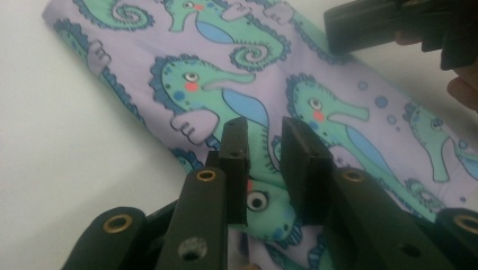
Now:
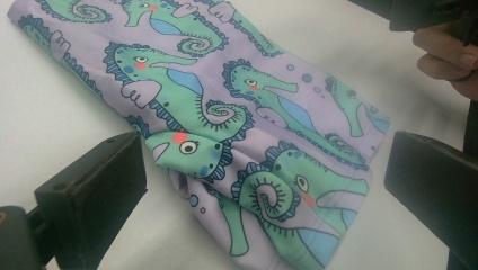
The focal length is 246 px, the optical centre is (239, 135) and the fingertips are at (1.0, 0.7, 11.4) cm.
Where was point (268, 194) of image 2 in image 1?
out of view
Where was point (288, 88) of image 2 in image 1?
[357, 114]
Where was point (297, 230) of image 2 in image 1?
out of view
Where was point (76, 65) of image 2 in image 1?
[115, 84]
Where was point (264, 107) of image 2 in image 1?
[334, 145]
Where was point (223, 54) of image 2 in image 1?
[286, 67]
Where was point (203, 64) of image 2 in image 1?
[263, 81]
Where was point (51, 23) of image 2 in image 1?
[90, 30]
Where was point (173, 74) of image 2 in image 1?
[229, 98]
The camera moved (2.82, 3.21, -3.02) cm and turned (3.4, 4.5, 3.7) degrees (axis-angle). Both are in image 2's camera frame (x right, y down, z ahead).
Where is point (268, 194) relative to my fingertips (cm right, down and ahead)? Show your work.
Match in image 1: out of view, so can't triangulate
Depth by eye ≈ 12.2 cm
Right of the camera = (x - centre x) · depth / focal length = (268 - 239) · 12.2 / 246 = 1.4 cm
Down from the camera = (y - centre y) · depth / focal length = (194 - 135) · 12.2 / 246 = 2.9 cm
From the fingertips = (right, down, depth) - fingertips = (1.4, 2.9, 12.2) - (1.0, 0.7, 11.4) = (0.4, 2.2, 0.8) cm
Between the fingers? no
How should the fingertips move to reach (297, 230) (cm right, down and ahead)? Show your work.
Match in image 1: out of view, so can't triangulate
Depth by eye ≈ 12.4 cm
Right of the camera = (x - centre x) · depth / focal length = (297 - 239) · 12.4 / 246 = 2.9 cm
Down from the camera = (y - centre y) · depth / focal length = (230 - 135) · 12.4 / 246 = 4.8 cm
From the fingertips = (right, down, depth) - fingertips = (2.9, 4.8, 12.4) - (1.0, 0.7, 11.4) = (1.9, 4.1, 1.0) cm
Between the fingers? no
